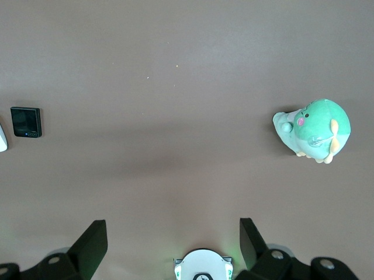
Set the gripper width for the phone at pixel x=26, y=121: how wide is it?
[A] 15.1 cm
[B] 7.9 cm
[B]
